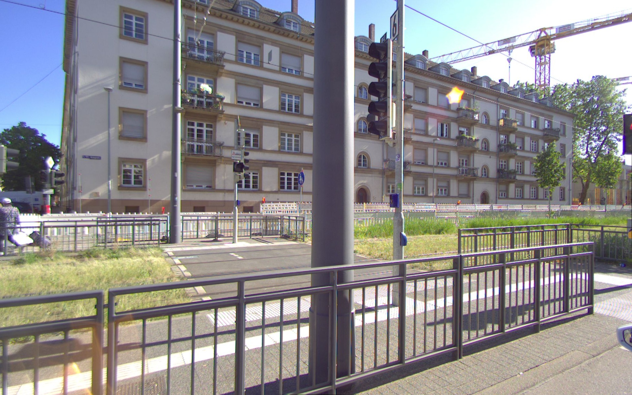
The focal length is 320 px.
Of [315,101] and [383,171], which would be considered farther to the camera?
[383,171]

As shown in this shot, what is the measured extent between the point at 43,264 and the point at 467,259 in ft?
33.0

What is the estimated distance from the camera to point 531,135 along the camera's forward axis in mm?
45514

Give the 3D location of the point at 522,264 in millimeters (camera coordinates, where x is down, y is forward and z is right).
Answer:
(1496, 7824, 4935)

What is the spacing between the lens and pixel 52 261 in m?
7.74

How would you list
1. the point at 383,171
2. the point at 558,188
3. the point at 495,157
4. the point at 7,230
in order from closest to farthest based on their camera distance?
the point at 7,230 < the point at 383,171 < the point at 495,157 < the point at 558,188

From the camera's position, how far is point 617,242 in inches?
334

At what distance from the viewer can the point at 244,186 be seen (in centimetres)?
2541

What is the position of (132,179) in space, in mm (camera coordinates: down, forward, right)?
(-1537, 25723, -14773)

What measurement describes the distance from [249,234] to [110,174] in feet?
42.4

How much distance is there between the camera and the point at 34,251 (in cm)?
848

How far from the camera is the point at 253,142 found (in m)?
26.1

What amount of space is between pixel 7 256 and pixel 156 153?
14.7 meters

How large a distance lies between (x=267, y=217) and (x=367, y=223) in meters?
4.74

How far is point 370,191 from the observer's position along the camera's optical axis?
31.4 metres

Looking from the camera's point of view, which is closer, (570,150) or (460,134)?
(460,134)

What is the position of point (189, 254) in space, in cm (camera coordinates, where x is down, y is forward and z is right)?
(145, 898, -358)

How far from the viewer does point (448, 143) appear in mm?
36881

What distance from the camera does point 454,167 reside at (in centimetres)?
3741

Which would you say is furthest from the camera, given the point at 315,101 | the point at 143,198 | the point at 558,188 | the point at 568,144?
the point at 568,144

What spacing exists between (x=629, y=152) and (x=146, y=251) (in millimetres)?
11393

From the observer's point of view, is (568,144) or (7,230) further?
(568,144)

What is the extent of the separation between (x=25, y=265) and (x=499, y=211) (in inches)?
987
